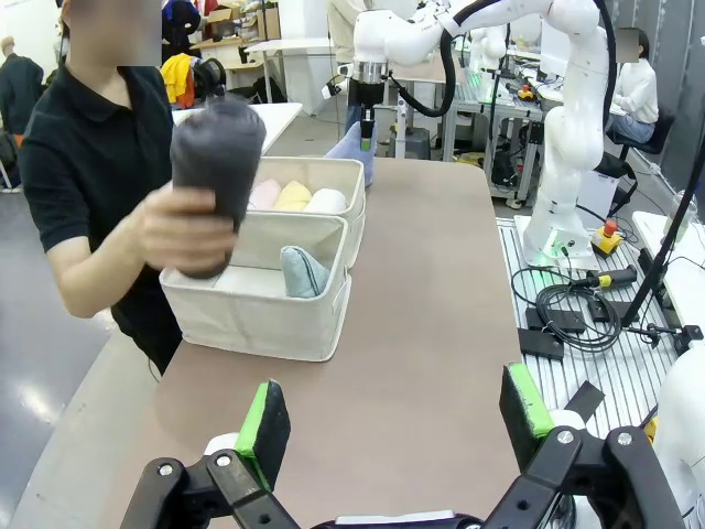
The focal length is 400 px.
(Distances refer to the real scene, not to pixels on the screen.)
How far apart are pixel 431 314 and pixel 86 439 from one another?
1564 mm

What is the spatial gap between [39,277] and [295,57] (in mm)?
3209

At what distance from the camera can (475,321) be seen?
0.694 metres

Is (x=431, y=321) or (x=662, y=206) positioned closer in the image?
(x=431, y=321)

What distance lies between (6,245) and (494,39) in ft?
13.349

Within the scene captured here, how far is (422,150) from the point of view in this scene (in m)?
2.743

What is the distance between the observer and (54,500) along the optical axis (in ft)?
3.598

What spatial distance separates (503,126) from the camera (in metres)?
2.767

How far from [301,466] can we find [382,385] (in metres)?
0.180

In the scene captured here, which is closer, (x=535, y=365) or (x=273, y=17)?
(x=535, y=365)

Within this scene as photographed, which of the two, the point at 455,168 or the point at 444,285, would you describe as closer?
the point at 444,285

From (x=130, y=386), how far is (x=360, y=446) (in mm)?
1475

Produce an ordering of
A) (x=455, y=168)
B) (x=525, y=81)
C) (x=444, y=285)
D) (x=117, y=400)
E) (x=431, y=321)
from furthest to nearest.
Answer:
(x=525, y=81) > (x=117, y=400) > (x=455, y=168) > (x=444, y=285) > (x=431, y=321)

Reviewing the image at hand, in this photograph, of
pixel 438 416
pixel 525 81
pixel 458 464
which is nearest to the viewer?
pixel 458 464

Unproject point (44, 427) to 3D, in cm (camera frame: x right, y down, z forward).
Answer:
(-142.4, 73.4, 136.6)

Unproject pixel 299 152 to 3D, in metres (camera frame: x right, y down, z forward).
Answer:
(-0.467, -1.066, 3.527)

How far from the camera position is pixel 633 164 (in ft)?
10.825

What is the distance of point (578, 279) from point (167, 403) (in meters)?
0.996

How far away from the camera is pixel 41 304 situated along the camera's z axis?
1975 millimetres

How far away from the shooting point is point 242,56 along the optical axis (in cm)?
383.1

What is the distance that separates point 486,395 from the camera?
578 millimetres

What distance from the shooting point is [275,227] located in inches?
29.13

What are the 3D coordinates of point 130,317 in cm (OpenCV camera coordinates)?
(-50.0, 11.0, 81.2)
